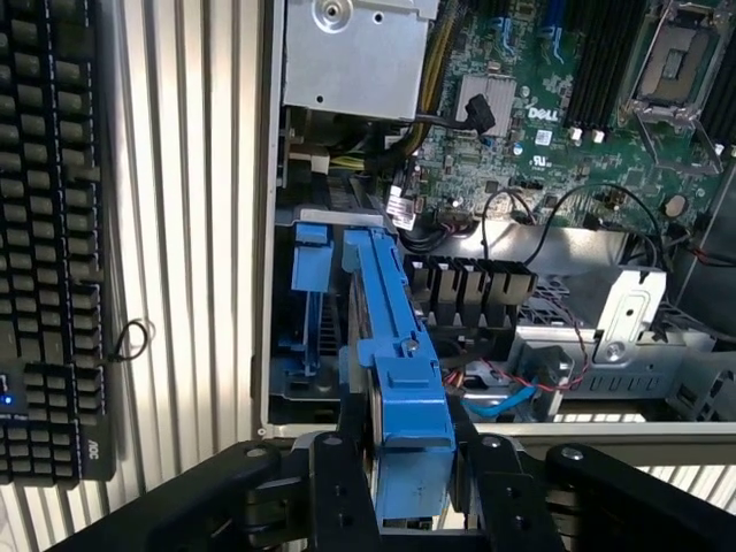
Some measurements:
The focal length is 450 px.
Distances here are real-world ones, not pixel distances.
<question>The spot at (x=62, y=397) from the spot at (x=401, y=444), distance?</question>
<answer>41.6 centimetres</answer>
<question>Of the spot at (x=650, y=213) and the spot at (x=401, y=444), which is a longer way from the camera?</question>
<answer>the spot at (x=650, y=213)</answer>
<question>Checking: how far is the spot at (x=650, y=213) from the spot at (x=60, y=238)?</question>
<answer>51.4 centimetres</answer>
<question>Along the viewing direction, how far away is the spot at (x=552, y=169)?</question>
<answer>39.5 centimetres</answer>
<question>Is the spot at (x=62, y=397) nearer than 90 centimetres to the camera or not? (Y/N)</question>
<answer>Y</answer>
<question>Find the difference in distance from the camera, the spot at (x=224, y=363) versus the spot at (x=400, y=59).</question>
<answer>24.3 centimetres</answer>
